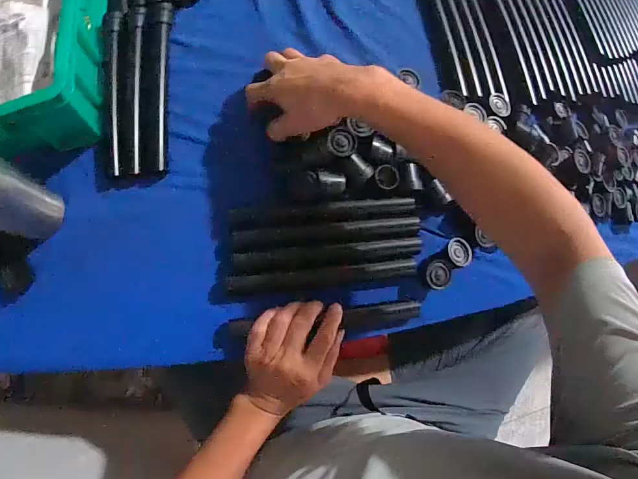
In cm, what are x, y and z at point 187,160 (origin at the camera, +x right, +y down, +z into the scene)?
(-15.3, -9.3, 44.2)

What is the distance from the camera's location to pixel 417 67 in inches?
19.93

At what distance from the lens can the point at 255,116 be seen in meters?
0.451

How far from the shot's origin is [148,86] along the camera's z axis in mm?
430

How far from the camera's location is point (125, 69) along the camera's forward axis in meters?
0.428

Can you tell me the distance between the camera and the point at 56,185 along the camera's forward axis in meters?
0.393

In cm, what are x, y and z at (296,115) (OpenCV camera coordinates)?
(-2.0, -12.2, 37.8)

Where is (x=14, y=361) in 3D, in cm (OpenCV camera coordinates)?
(-36.9, 15.8, 37.0)

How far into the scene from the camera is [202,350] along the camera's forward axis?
16.88 inches

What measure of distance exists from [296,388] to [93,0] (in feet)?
1.839

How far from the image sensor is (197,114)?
44.9 centimetres

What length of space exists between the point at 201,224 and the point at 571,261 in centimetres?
37.3

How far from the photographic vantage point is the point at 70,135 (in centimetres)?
38.3

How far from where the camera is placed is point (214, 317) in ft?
1.417
